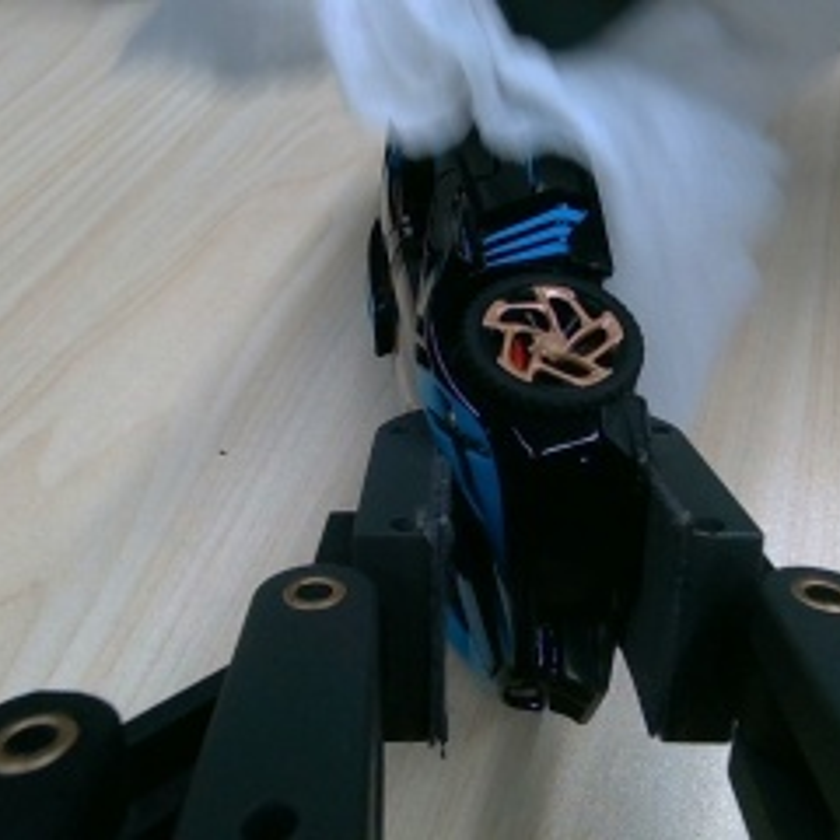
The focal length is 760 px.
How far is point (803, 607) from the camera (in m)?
0.068
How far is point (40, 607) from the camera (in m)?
0.140
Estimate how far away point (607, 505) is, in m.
0.081
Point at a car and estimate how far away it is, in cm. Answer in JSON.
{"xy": [502, 327], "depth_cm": 7.9}
